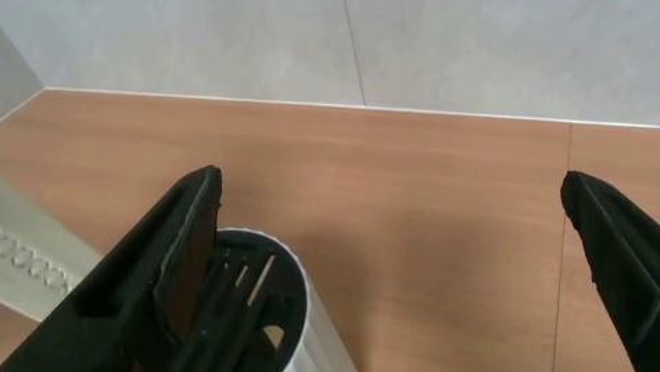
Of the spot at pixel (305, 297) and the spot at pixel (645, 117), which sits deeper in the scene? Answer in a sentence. Of the spot at pixel (305, 297) and the spot at pixel (645, 117), the more remote from the camera is the spot at pixel (645, 117).
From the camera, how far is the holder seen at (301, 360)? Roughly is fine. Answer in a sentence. From where the picture was taken, the holder seen at (301, 360) is about 27cm away.
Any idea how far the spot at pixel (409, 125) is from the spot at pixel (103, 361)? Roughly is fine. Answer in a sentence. Taking depth into account, the spot at pixel (409, 125) and the spot at pixel (103, 361) are 67cm apart.
